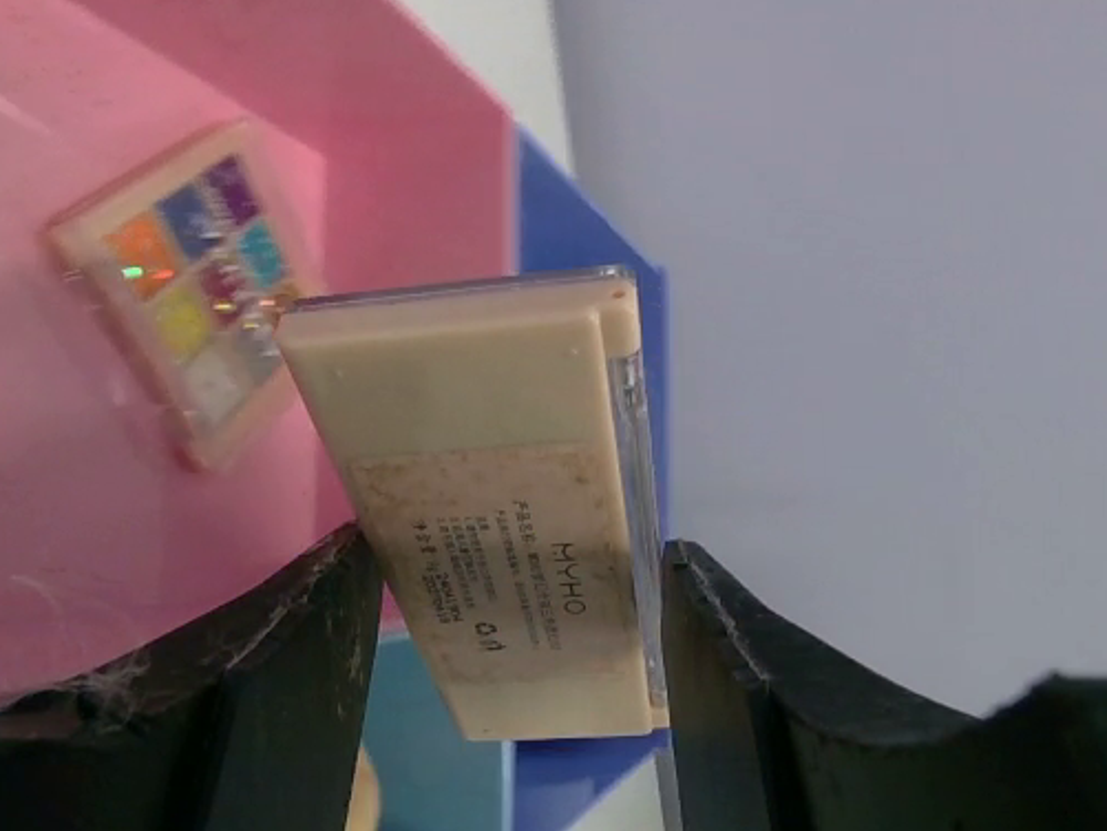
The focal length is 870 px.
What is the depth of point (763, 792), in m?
0.074
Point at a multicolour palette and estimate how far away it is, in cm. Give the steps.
Location: (188, 253)
Edge pixels: (142, 171), (288, 403)
Apparent size = √((288 - 142)² + (403 - 171)²) = 274 px
True size ≈ 7.6 cm
Depth = focal length × true size / apparent size = 870 × 7.6 / 274 = 24.1 cm
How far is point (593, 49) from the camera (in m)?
0.527
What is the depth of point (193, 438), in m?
0.229
